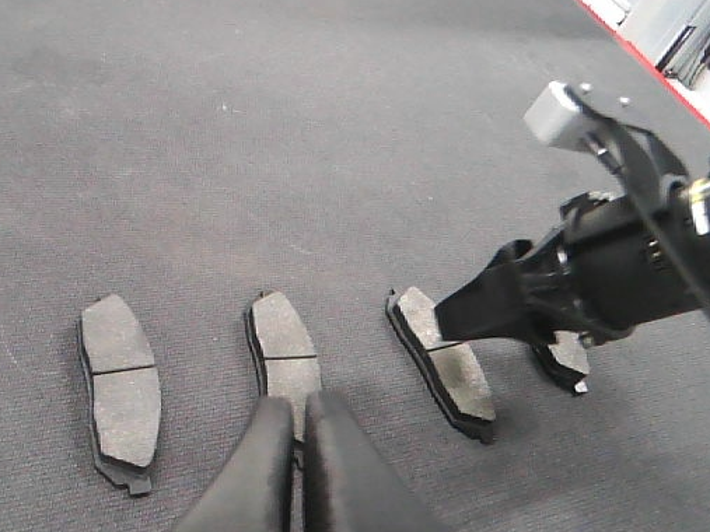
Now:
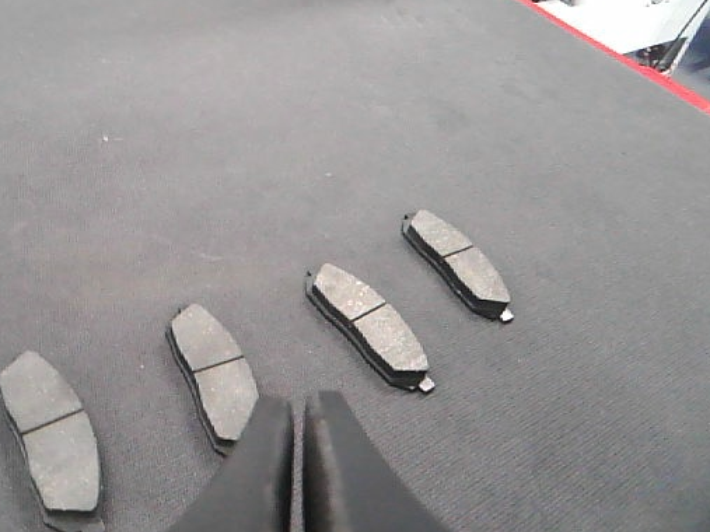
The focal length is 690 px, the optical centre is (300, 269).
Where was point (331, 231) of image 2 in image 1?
[422, 255]
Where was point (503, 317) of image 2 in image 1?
[577, 388]
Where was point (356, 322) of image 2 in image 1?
[431, 353]
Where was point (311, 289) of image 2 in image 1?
[392, 308]
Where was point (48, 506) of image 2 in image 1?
[103, 451]
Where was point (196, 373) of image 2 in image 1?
[267, 360]
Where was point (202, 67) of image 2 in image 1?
[329, 61]
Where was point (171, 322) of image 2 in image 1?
[252, 304]
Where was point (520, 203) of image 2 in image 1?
hidden
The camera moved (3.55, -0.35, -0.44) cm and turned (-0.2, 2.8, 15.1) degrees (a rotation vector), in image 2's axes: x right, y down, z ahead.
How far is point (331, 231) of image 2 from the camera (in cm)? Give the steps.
Match in image 1: (422, 255)
Lens distortion: small
Without the rotation = (422, 255) rotated by (0.2, -2.8, -15.1) degrees = (380, 226)
Parallax in x = 380 − 331 = 49 px
Pixels from centre = 380 − 300 = 80 px
Depth = (focal length × move right − pixels from centre × move ahead) / parallax = (690 × 3.55 − 80 × (-0.44)) / 49 = (2449.5 − (-35.2)) / 49 = 2484.7 / 49 = 50.7 cm
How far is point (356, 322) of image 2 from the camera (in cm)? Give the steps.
Match in image 1: (431, 353)
Lens distortion: small
Without the rotation = (431, 353) rotated by (0.2, -2.8, -15.1) degrees = (414, 318)
Parallax in x = 414 − 356 = 58 px
Pixels from centre = 414 − 300 = 114 px
Depth = (focal length × move right − pixels from centre × move ahead) / parallax = (690 × 3.55 − 114 × (-0.44)) / 58 = (2449.5 − (-50.16)) / 58 = 2499.66 / 58 = 43.1 cm
